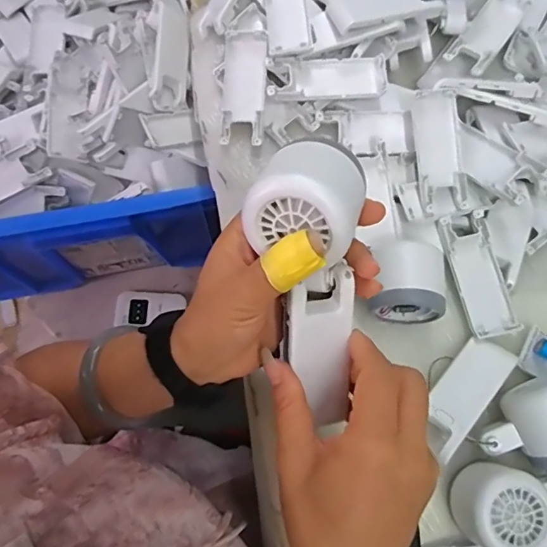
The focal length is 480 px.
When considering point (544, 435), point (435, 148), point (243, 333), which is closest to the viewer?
point (243, 333)

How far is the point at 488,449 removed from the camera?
36.1 cm

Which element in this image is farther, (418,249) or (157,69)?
(157,69)

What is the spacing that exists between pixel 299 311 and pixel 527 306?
0.26 metres

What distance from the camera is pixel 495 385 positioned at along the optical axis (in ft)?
1.22

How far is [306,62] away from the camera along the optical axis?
1.432ft

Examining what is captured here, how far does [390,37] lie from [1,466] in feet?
1.45

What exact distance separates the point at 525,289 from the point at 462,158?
0.13 metres

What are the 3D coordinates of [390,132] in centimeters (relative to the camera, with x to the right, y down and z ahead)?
(10.6, -12.9, 44.0)

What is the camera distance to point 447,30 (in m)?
0.45

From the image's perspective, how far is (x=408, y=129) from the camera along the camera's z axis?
0.44 metres

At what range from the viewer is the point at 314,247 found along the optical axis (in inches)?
9.33

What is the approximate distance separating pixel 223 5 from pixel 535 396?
421mm

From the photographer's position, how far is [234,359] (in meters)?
0.29

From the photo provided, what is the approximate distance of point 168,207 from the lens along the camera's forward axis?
0.48 metres

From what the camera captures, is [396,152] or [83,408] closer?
[83,408]

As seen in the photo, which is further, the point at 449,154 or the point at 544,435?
the point at 449,154

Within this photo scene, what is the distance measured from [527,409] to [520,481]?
5.1 cm

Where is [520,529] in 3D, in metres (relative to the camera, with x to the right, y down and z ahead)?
(0.165, 0.171, 0.323)

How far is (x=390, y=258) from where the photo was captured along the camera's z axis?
375 mm

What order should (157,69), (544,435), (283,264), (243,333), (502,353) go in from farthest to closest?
(157,69) > (502,353) > (544,435) > (243,333) > (283,264)

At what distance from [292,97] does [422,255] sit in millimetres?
179

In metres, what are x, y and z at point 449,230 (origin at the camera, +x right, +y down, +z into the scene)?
(0.151, -0.037, 0.413)
